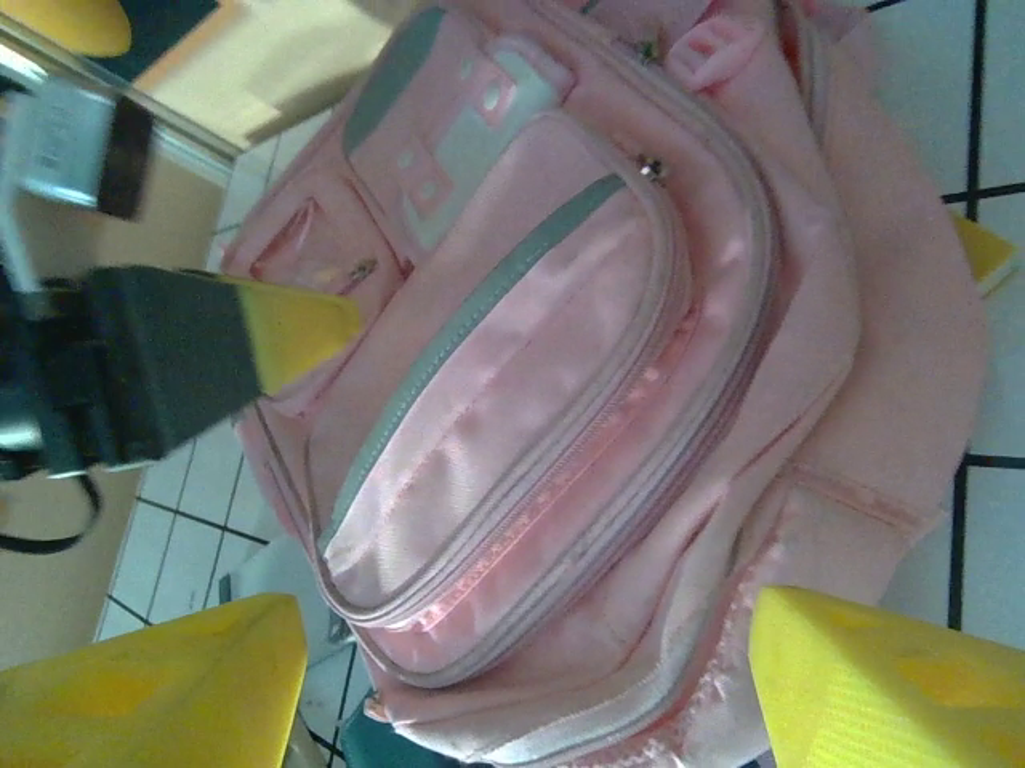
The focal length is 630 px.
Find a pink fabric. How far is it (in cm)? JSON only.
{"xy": [838, 380], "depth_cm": 17.6}
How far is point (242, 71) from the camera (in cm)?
61.3
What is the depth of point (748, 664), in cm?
17.0
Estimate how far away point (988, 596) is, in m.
0.201
